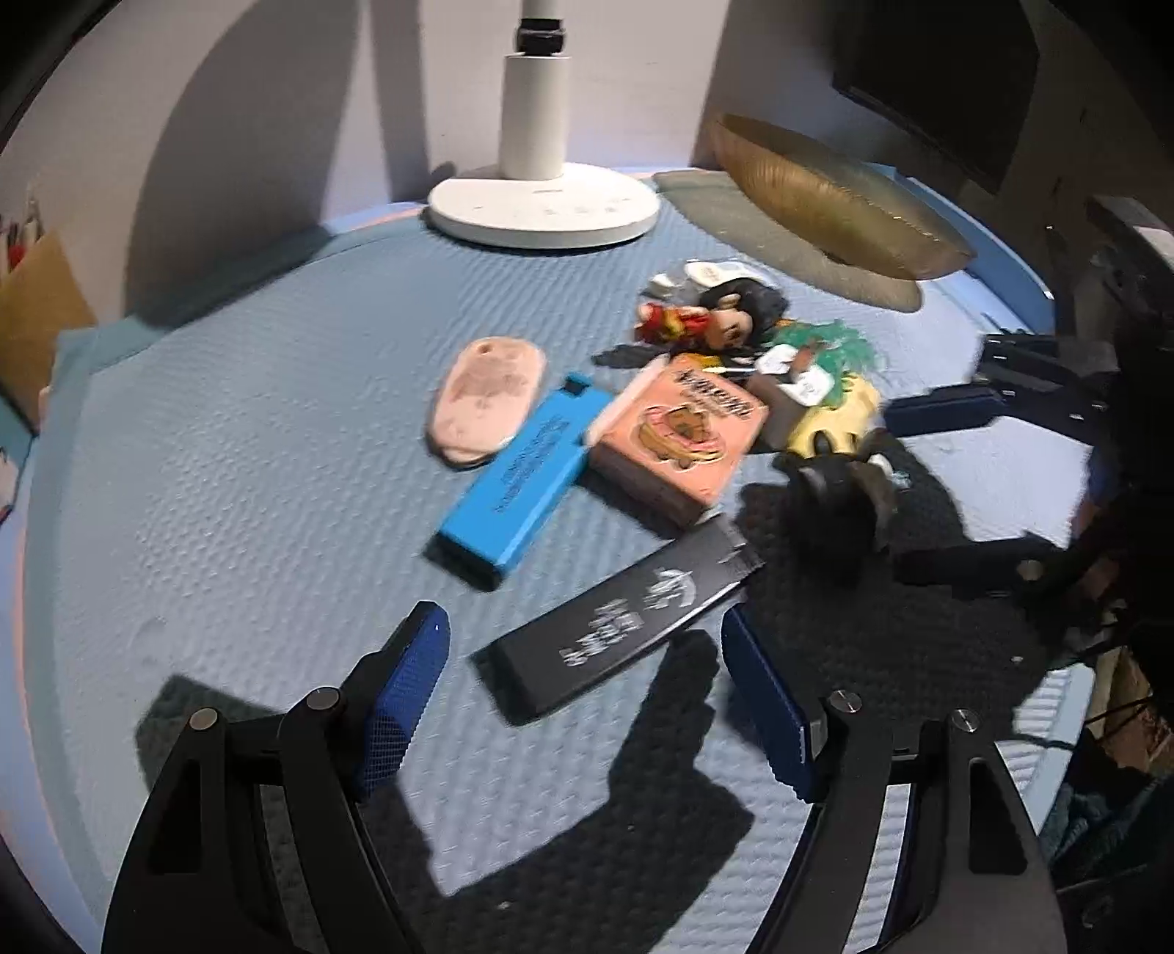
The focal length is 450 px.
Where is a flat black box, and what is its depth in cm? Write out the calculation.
Position in the image: (624, 624)
Opposite edges: (602, 582), (642, 653)
Span in pixels = √((642 − 602)² + (653 − 582)²) = 81 px
Physical span ≈ 2.1 cm
Depth = focal length × physical span / span in pixels = 450 × 2.1 / 81 = 11.7 cm
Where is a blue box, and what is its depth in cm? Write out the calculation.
Position in the image: (529, 473)
Opposite edges: (500, 451), (560, 499)
Span in pixels = √((560 − 500)² + (499 − 451)²) = 77 px
Physical span ≈ 2.4 cm
Depth = focal length × physical span / span in pixels = 450 × 2.4 / 77 = 14.0 cm
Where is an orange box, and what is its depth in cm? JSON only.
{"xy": [678, 434], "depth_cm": 13.9}
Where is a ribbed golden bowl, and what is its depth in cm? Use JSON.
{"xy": [829, 197], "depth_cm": 21.4}
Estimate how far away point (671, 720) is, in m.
0.110
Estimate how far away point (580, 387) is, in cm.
15.8
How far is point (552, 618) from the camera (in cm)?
11.1
